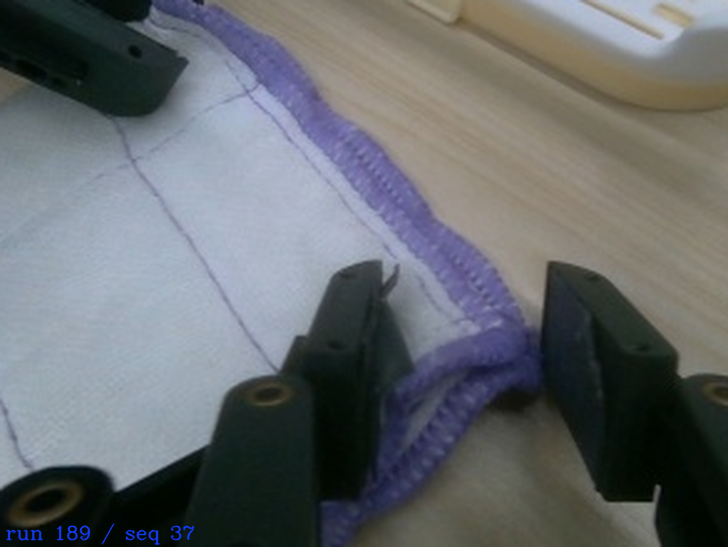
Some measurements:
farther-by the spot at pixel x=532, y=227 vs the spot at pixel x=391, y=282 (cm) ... 3
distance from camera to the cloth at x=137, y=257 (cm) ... 11
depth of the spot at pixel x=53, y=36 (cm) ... 12
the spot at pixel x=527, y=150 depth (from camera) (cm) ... 13
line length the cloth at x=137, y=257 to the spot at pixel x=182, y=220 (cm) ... 1
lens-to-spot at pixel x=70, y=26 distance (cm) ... 12
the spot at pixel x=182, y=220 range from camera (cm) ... 11
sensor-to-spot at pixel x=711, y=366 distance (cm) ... 10
